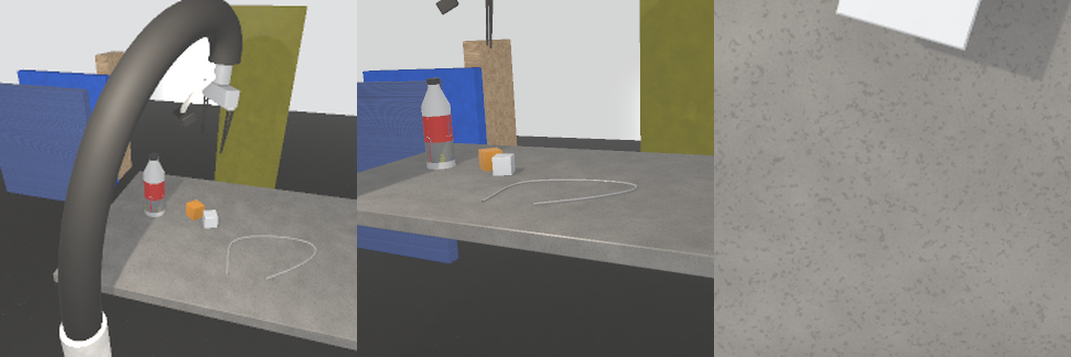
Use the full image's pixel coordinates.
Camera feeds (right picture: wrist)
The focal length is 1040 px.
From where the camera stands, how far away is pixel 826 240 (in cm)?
38.2

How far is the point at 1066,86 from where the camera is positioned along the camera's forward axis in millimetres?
351

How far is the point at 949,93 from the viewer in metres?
0.354

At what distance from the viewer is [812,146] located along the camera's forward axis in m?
0.365

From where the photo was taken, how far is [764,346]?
40.4 cm

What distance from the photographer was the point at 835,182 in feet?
1.218

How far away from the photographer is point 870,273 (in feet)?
1.272

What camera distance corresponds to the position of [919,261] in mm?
385
